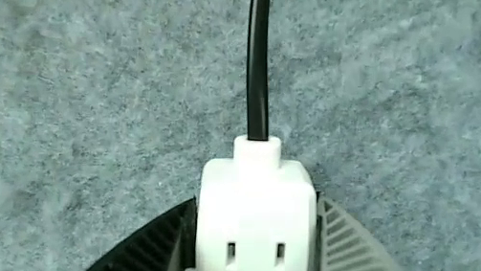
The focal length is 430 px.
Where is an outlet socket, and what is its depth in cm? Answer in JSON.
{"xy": [255, 251], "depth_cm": 11.0}
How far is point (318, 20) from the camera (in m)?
0.129
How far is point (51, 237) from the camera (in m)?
0.156
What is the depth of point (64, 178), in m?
0.149
